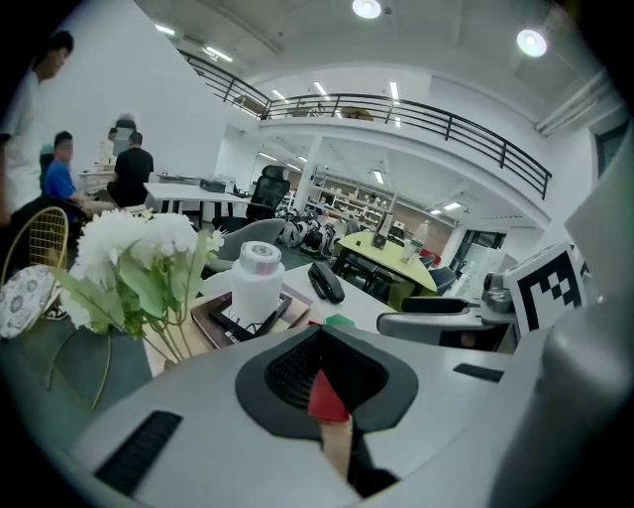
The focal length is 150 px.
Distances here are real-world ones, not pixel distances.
The straight-line distance between the spot at (x=412, y=129) and the spot at (x=321, y=222) is 2.68 m.
The spot at (x=323, y=254) sits 2.59 m from the camera.
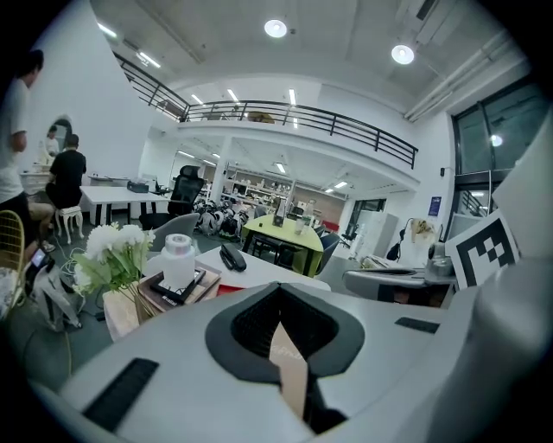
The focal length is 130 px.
The straight-line distance between the spot at (x=332, y=126) and the spot at (x=258, y=103) is 2.13 m.
The spot at (x=366, y=127) sits 2.64 m from the camera.
